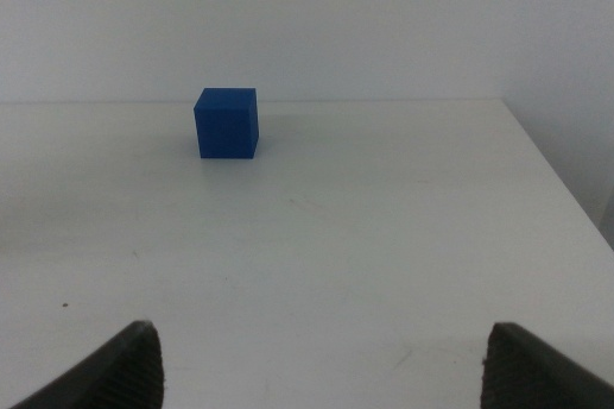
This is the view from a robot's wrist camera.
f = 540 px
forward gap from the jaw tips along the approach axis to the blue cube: 39 cm.
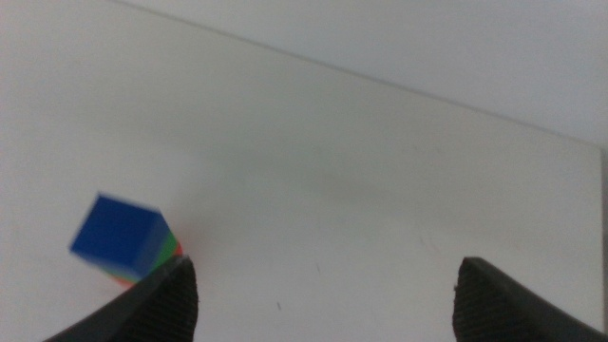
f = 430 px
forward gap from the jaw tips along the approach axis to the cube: 18 cm.
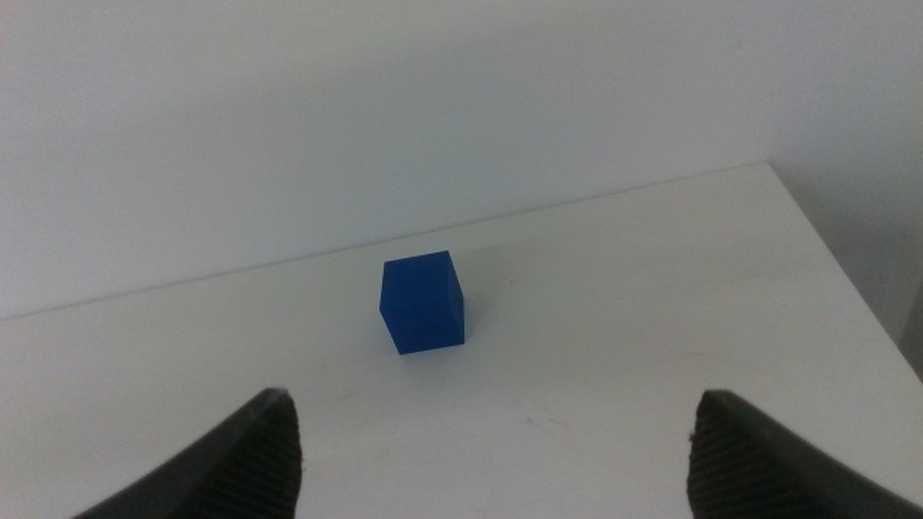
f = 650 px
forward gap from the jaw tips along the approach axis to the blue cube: 32 cm.
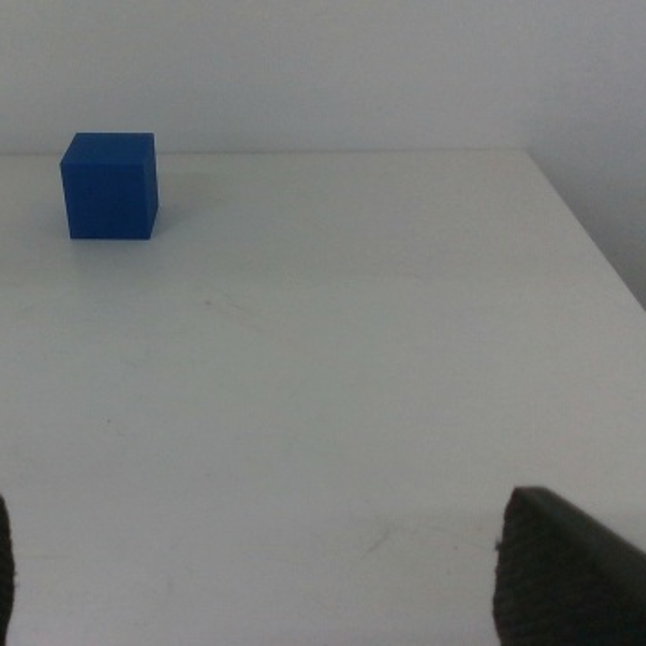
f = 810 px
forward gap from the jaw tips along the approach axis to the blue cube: 39 cm.
